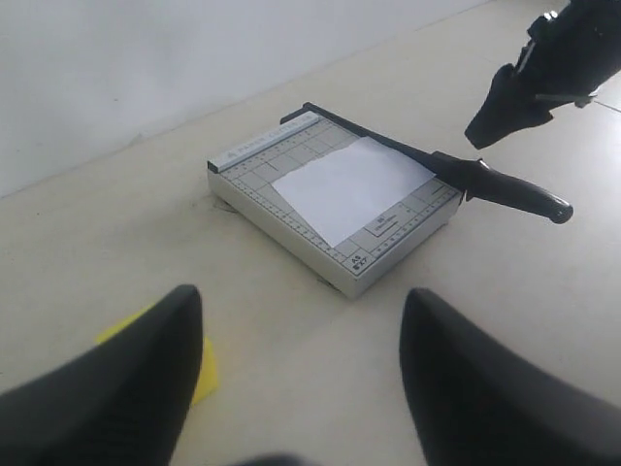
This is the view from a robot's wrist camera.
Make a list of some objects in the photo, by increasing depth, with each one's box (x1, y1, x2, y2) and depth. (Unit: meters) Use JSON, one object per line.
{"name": "white paper sheet", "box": [273, 138, 435, 248], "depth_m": 0.503}
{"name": "paper cutter", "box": [208, 112, 462, 298], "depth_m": 0.523}

